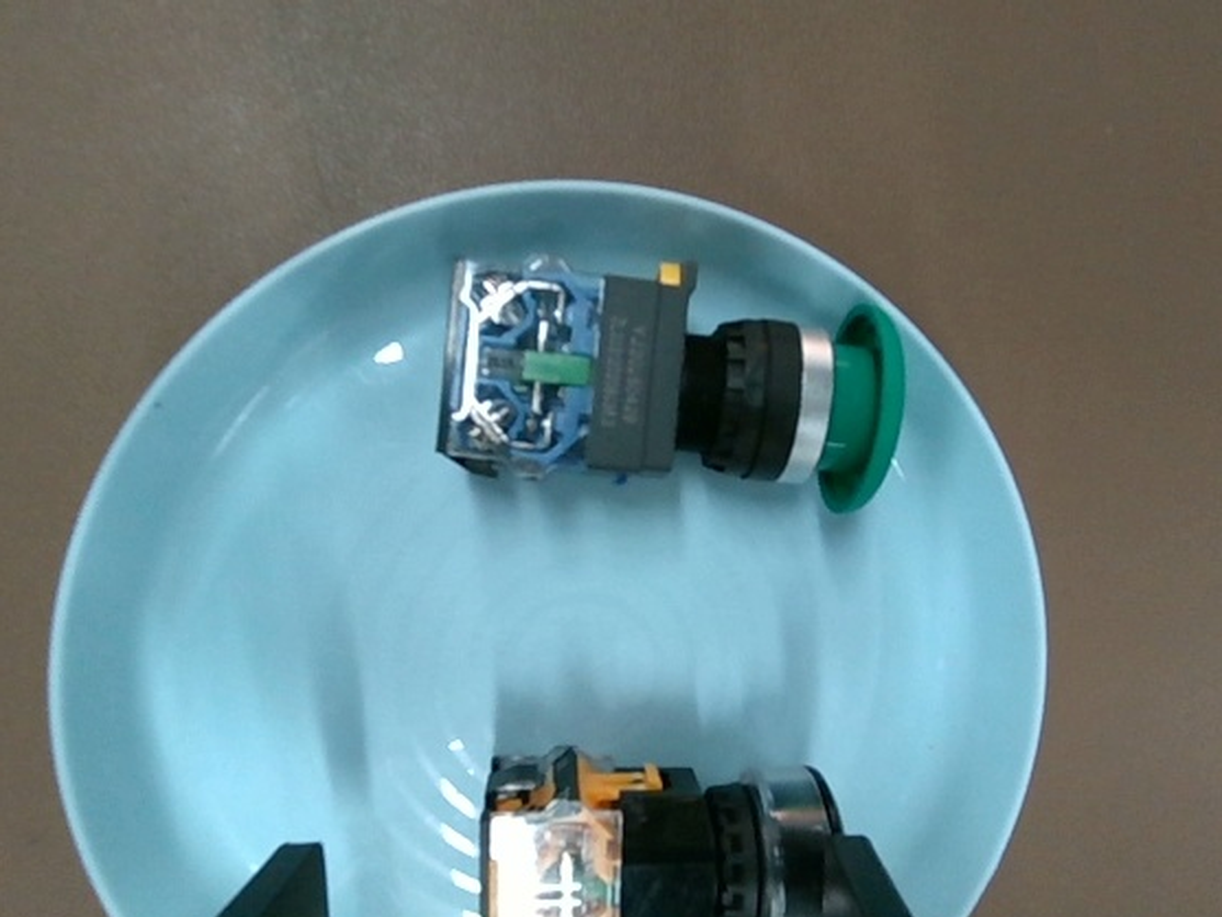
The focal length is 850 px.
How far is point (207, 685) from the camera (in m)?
0.163
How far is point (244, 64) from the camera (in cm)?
15.7
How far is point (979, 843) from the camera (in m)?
0.175
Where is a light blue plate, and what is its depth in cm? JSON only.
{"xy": [312, 619], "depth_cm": 16.5}
